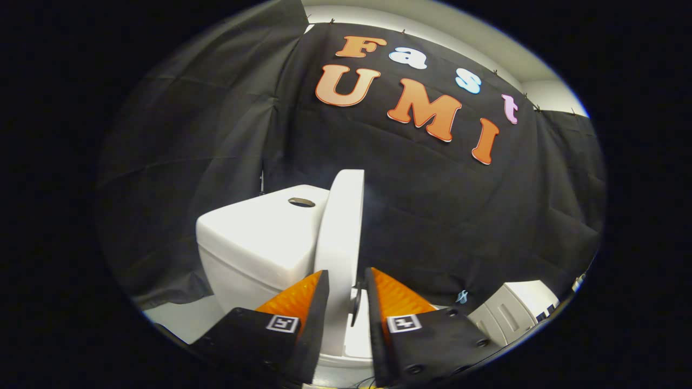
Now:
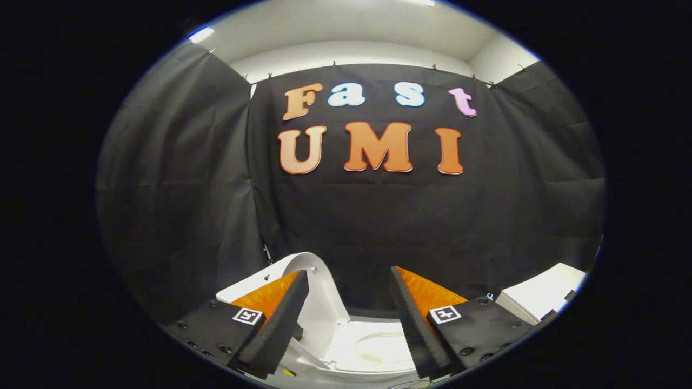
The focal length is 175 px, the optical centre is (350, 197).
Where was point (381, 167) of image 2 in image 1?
[424, 127]
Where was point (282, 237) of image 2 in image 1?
[283, 168]
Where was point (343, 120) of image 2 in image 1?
[399, 75]
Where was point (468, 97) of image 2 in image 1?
[515, 107]
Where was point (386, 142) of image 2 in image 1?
[435, 108]
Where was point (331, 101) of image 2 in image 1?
[391, 56]
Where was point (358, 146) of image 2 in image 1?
[407, 100]
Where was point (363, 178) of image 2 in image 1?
[402, 130]
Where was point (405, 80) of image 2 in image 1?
[468, 69]
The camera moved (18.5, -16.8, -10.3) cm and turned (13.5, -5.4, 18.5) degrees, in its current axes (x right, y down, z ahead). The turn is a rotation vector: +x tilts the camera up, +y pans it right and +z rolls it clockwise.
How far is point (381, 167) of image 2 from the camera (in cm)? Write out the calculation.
Match in image 1: (424, 127)
Lens distortion: too large to triangulate
Estimated depth ~ 106.3 cm
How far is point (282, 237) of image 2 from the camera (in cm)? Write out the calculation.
Match in image 1: (283, 168)
Lens distortion: too large to triangulate
Estimated depth ~ 128.9 cm
